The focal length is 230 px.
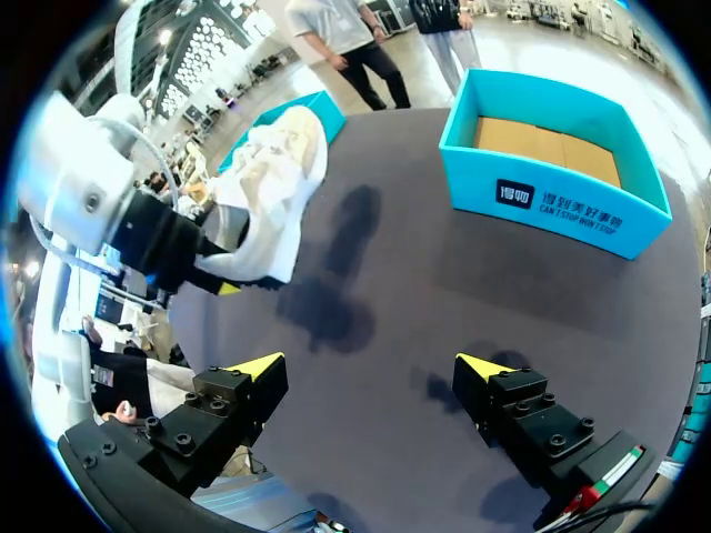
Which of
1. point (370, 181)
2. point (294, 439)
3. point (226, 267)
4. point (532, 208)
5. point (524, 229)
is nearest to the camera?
point (226, 267)

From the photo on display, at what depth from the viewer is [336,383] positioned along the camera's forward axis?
36.1 centimetres

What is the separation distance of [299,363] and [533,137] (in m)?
0.674

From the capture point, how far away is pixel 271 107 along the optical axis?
341.9cm

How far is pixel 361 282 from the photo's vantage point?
408 mm

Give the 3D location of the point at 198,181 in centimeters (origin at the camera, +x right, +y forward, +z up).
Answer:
(-200.3, 200.7, 106.2)

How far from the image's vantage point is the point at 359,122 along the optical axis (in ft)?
1.978

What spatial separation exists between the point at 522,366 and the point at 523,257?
166 mm

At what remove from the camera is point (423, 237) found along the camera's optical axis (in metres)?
0.389

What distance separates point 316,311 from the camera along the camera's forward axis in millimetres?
427

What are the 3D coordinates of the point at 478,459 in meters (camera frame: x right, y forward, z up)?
(0.154, 0.229, -0.267)

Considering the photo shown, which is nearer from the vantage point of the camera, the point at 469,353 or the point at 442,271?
the point at 469,353

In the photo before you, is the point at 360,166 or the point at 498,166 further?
the point at 360,166

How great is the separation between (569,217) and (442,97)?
7.231ft

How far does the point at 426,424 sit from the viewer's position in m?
0.282

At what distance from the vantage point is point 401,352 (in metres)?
0.338

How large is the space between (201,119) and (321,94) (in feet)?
26.778

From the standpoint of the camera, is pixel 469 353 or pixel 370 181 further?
pixel 370 181

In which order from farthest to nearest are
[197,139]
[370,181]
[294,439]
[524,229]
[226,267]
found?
[197,139]
[370,181]
[294,439]
[524,229]
[226,267]

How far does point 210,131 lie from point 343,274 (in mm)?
8316

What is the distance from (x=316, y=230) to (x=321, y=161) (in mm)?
216

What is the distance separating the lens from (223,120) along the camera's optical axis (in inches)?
192.01

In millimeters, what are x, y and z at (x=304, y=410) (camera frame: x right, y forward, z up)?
(-122, 364, -252)
